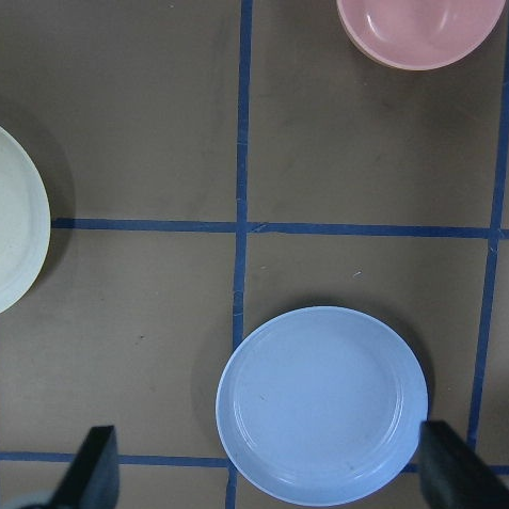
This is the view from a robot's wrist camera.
Question: tool tip to the pink plate located at (x=408, y=34), distance please
Give it in mm.
Answer: The fingertips are 399 mm from the pink plate located at (x=408, y=34).

Question: What's the spacing between the jaw tips and the blue plate located at (x=322, y=395), in mm?
Answer: I estimate 346 mm.

